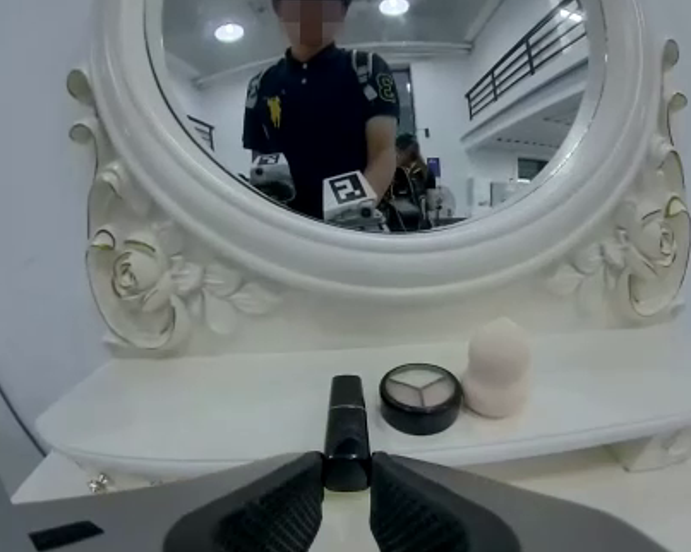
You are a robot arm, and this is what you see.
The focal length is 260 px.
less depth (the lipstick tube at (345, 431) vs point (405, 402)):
lipstick tube at (345, 431)
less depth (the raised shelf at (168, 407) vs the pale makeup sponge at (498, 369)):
pale makeup sponge
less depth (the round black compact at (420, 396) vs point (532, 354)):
round black compact at (420, 396)
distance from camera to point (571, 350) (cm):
18.7
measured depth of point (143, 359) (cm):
24.1
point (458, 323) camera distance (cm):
21.8
